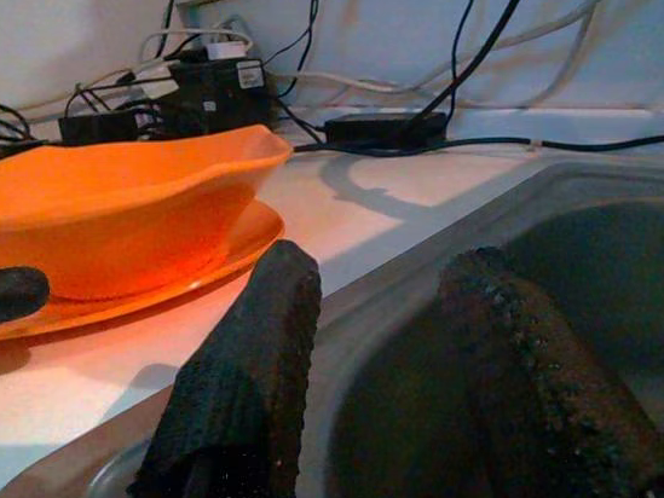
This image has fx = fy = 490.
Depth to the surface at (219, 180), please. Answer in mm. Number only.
202
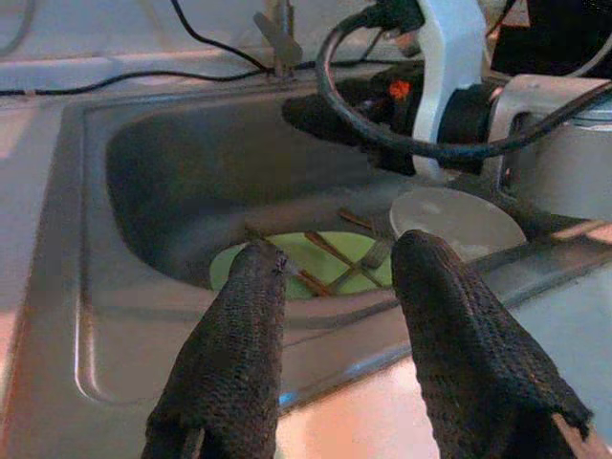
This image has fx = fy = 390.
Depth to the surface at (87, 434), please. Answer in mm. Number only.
110
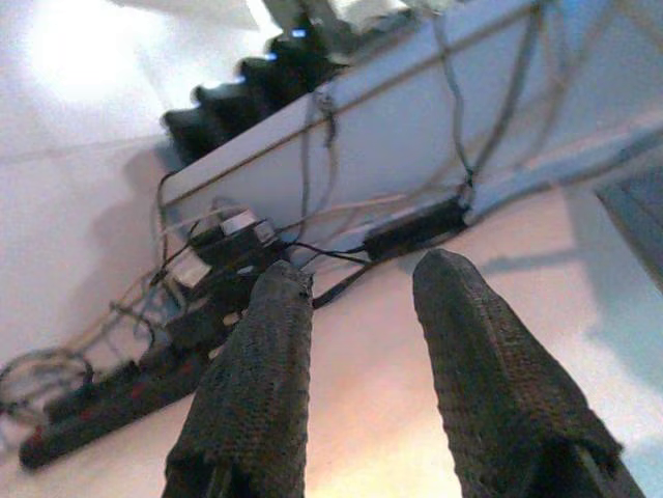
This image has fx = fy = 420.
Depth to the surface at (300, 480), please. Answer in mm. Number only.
69
